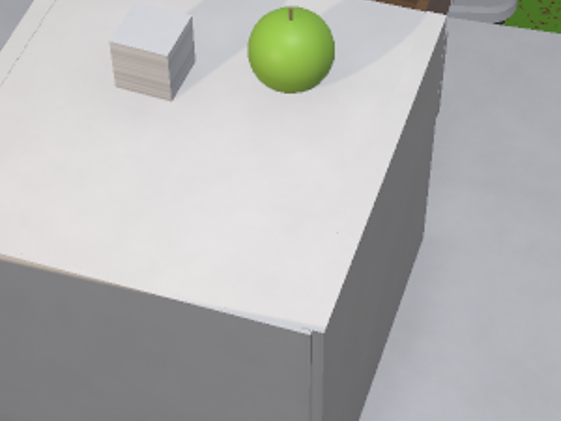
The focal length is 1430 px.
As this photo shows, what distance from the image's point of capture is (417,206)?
45.67 inches

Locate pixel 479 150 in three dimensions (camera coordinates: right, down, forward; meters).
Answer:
(0.182, -0.054, 1.314)

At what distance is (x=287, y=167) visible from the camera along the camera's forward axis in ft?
3.149

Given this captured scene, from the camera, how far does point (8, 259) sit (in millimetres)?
915

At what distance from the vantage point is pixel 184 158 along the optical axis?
3.170 ft

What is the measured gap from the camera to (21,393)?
3.421 ft

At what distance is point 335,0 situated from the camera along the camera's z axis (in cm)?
106.8

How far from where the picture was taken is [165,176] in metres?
0.955

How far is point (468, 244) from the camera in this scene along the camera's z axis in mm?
1241

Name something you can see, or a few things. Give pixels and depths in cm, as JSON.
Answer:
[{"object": "block", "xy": [152, 51], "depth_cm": 97.2}]
